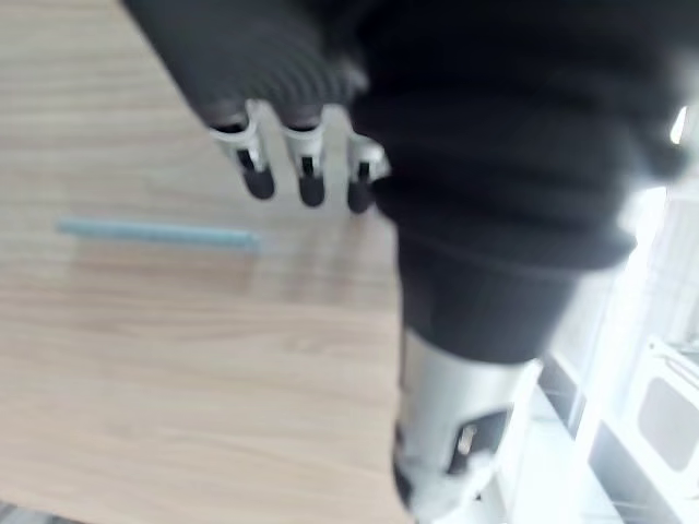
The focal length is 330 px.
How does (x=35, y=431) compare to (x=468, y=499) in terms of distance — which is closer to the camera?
(x=468, y=499)

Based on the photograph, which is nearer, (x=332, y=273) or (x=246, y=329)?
(x=332, y=273)

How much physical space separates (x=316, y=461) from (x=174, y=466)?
0.189m

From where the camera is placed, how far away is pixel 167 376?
37.0 cm

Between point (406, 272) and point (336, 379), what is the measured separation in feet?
0.912

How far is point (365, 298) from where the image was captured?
30.5 centimetres

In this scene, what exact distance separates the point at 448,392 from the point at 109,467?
522mm

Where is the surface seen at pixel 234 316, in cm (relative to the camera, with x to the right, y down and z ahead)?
(-12.4, 4.8, 33.2)

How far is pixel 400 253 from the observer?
0.266 ft

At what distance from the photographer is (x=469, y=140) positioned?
0.172 ft

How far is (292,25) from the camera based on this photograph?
0.053m

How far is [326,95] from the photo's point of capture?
6.5 centimetres

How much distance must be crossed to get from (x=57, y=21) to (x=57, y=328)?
1.002 ft

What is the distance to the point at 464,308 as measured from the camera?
0.346 ft

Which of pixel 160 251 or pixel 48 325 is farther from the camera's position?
pixel 48 325

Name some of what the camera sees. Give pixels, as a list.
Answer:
- pale bar handle (158, 231)

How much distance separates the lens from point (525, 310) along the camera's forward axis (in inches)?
3.98

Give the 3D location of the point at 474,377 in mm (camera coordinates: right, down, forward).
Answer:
(43, 40, 120)
